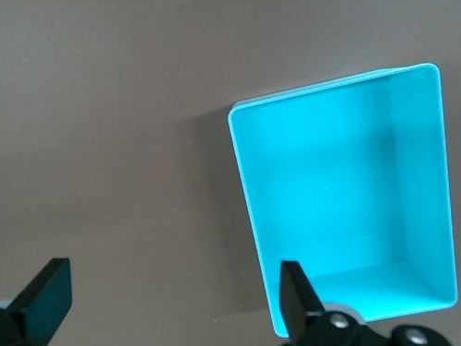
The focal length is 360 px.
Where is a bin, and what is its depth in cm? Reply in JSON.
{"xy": [338, 202], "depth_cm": 53.4}
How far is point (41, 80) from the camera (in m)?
0.50
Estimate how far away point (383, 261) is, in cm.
55.5
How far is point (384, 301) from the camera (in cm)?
49.0
